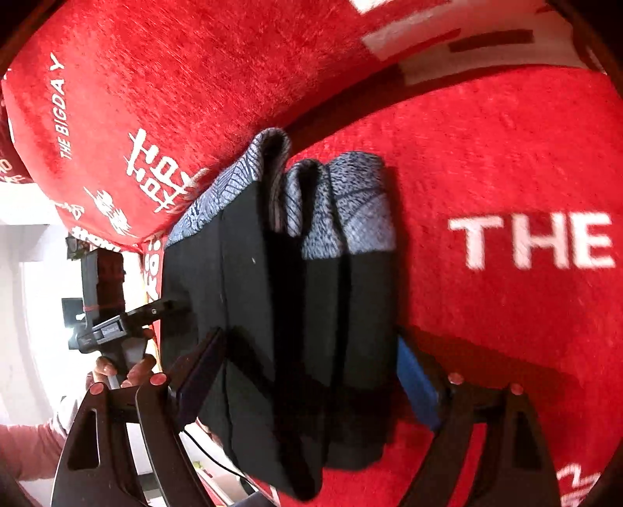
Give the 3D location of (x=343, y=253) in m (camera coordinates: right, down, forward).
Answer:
(0.015, -0.005, 0.101)

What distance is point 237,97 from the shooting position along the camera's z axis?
12.4 centimetres

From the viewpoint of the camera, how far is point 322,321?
0.343 feet

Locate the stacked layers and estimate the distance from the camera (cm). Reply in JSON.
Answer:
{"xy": [296, 312], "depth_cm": 11.3}

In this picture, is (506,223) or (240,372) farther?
(240,372)

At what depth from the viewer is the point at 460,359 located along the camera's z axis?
9.3 centimetres

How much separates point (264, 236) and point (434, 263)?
0.273 feet

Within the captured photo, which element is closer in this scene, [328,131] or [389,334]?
[389,334]

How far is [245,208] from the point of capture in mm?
104

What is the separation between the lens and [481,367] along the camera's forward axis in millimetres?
84

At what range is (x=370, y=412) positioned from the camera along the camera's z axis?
0.321 feet

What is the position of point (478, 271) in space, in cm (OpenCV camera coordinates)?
(8.1, 0.3, 9.2)

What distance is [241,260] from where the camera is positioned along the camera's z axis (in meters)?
0.108

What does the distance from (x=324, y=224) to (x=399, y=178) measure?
0.062 metres

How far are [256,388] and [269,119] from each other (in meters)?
0.163

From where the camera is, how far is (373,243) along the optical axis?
0.324 ft

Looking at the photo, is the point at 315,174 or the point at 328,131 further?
the point at 328,131

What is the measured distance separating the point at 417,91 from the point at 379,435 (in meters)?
0.207
